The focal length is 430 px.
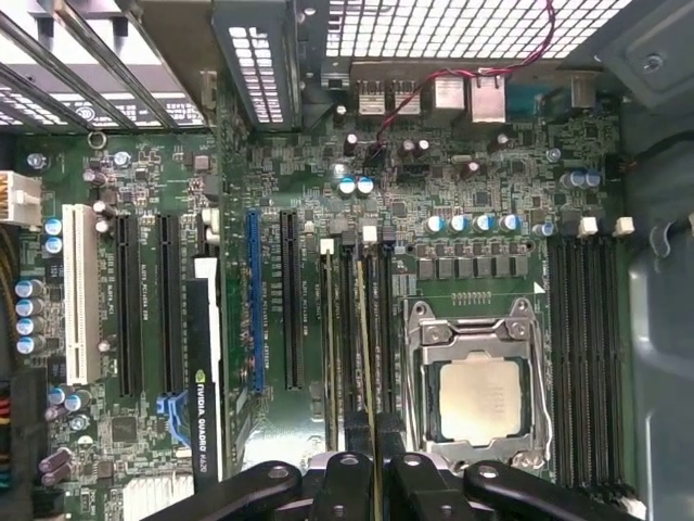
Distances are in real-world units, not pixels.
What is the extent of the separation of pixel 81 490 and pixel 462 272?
223 mm

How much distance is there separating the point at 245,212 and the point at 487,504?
0.144m

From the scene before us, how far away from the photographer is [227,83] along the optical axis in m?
0.161

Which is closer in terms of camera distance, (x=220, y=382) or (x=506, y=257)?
(x=220, y=382)

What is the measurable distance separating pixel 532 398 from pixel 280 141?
0.191 m

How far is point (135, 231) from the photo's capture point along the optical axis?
0.706ft

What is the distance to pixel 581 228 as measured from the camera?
220 mm

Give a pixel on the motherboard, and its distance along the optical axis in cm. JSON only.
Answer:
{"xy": [272, 163], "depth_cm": 22.4}

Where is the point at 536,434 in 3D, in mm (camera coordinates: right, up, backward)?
(102, -90, -228)

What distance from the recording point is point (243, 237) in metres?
0.189

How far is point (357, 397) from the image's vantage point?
0.728ft

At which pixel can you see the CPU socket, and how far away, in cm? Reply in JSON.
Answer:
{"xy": [483, 392], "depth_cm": 22.3}

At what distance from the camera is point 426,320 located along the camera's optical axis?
227 millimetres

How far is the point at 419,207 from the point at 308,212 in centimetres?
5.9

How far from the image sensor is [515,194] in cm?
23.4

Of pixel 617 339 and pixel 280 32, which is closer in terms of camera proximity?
pixel 280 32

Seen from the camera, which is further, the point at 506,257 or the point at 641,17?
the point at 506,257

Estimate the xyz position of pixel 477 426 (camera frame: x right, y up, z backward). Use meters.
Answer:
(0.069, -0.083, -0.223)

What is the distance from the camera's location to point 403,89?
21.4cm
